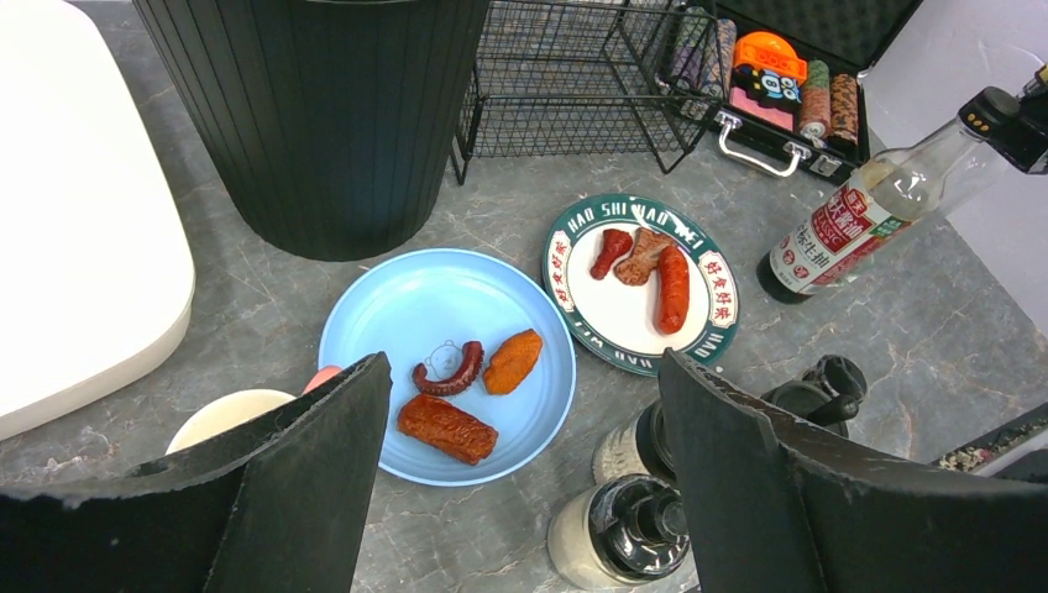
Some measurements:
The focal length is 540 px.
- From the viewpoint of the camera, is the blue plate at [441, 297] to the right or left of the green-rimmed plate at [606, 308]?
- left
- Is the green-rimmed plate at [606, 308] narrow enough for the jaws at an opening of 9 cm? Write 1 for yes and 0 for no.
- 0
